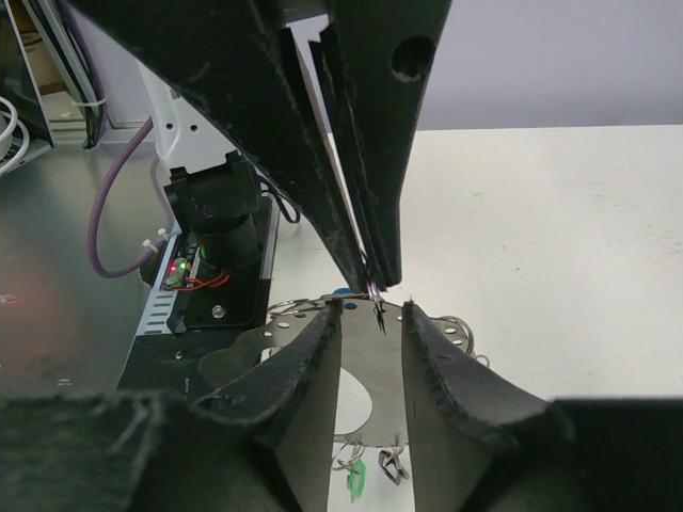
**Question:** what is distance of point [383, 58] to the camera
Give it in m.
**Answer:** Looking through the camera, point [383, 58] is about 0.073 m away.

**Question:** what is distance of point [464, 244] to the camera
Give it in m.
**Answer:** Looking through the camera, point [464, 244] is about 0.529 m away.

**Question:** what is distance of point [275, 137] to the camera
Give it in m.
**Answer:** Looking through the camera, point [275, 137] is about 0.083 m away.

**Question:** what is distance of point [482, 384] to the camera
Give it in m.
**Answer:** Looking through the camera, point [482, 384] is about 0.082 m away.

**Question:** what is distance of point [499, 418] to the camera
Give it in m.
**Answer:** Looking through the camera, point [499, 418] is about 0.064 m away.

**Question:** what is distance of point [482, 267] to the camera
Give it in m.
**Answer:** Looking through the camera, point [482, 267] is about 0.503 m away.

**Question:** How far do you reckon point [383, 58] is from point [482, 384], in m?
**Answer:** The Euclidean distance from point [383, 58] to point [482, 384] measures 0.058 m.

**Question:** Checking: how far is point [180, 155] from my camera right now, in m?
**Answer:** The camera sees point [180, 155] at a depth of 0.398 m.

